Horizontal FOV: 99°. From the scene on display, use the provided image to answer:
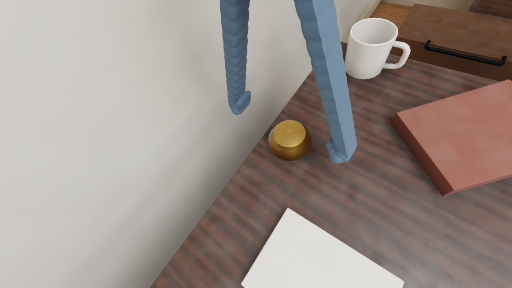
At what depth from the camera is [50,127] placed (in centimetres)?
39.3

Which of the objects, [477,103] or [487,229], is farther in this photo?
[477,103]

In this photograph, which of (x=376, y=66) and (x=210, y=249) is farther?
(x=376, y=66)

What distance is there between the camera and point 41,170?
16.17 inches

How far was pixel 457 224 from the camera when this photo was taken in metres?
0.34

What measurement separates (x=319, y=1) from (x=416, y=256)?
1.241 feet

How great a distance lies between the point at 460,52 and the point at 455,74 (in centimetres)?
85.7

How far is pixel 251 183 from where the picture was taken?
0.44 metres

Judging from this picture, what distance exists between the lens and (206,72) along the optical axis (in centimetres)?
64.4

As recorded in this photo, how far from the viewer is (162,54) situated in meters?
0.51

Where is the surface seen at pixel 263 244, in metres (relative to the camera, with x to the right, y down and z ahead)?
(0.013, 0.173, 0.378)

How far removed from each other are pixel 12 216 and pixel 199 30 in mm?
544

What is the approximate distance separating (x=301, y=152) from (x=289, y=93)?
0.86m

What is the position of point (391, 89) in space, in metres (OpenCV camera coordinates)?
(0.302, -0.122, 0.490)

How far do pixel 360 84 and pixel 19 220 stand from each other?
2.473 ft

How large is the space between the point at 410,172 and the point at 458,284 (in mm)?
170

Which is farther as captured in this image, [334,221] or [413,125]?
[413,125]

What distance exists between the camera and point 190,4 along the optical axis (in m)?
0.51

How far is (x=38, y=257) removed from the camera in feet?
1.57

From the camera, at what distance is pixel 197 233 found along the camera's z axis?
0.41 meters

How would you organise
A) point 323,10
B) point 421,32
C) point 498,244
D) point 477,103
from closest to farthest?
point 323,10, point 498,244, point 477,103, point 421,32

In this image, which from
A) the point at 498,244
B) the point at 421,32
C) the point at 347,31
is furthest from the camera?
the point at 347,31

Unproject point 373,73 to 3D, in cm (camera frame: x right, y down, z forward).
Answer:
(26.7, -16.0, 49.8)
